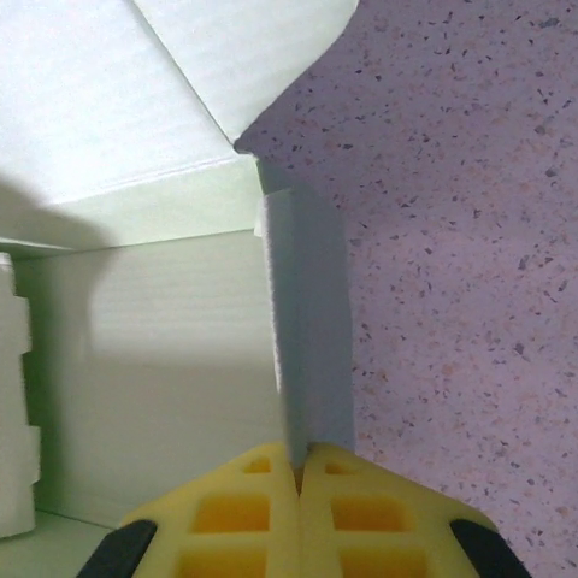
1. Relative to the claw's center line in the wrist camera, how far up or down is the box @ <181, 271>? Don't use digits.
up by thirteen millimetres
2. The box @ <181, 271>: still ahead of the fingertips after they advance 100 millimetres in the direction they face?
no
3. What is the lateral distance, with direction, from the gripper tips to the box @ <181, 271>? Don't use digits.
left by thirty-seven millimetres
